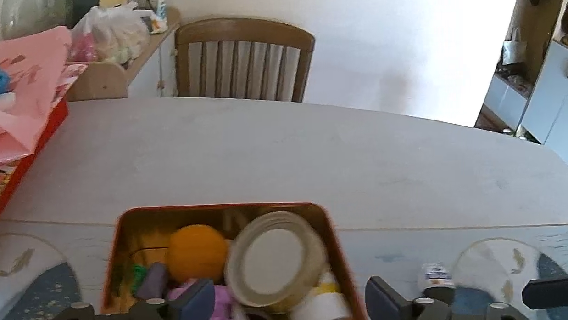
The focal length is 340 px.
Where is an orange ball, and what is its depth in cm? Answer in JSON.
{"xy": [198, 250], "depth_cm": 25.8}
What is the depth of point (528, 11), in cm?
219.3
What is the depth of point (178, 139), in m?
0.469
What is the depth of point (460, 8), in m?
1.049
